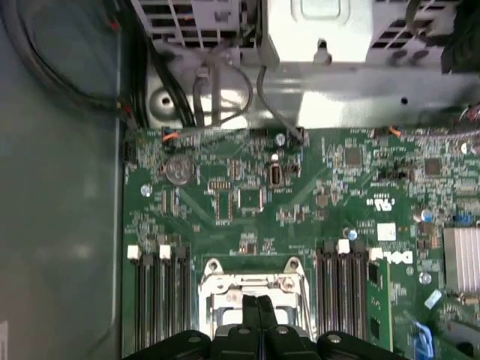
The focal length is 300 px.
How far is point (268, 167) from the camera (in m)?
0.209
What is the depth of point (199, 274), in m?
0.204
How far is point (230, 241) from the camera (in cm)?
20.6
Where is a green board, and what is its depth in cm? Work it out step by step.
Position in the image: (367, 181)
Edges: (123, 241), (442, 243)
Size in pixels = √((442 - 123)² + (243 - 241)²) = 319 px
Physical size ≈ 22.5 cm
Depth = focal length × physical size / size in pixels = 300 × 22.5 / 319 = 21.2 cm
